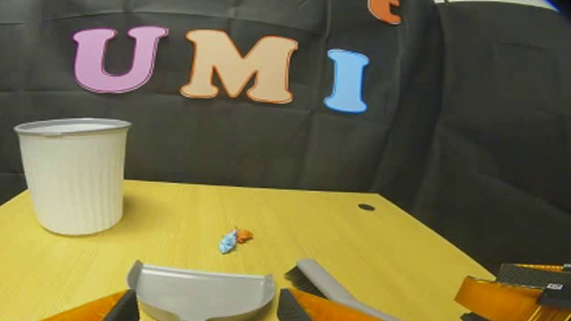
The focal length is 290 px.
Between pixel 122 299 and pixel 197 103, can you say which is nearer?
pixel 122 299

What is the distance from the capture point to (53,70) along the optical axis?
51.4 cm

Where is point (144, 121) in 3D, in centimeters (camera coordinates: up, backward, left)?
(11.5, -62.9, 33.6)

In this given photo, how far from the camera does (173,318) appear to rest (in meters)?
0.221

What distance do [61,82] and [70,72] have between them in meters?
0.039

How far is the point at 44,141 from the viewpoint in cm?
28.3

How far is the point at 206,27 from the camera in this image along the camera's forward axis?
0.633 metres

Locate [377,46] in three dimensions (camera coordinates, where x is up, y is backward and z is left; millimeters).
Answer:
(380, -764, -291)

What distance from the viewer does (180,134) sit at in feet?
2.174

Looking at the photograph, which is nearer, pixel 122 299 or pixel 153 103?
pixel 122 299

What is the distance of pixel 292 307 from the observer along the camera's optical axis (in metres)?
0.116

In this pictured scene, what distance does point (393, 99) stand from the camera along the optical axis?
0.785m

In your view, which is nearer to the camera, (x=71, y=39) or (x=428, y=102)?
(x=71, y=39)

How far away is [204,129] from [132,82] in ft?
0.734

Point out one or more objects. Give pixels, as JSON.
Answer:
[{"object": "grey dustpan", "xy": [199, 298]}, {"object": "trash", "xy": [232, 239]}, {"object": "wooden desk", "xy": [13, 277]}, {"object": "white garbage bin", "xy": [73, 174]}]

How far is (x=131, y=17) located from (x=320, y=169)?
67.3 centimetres

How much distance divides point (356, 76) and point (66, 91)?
2.504 ft

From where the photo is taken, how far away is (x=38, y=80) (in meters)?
0.502
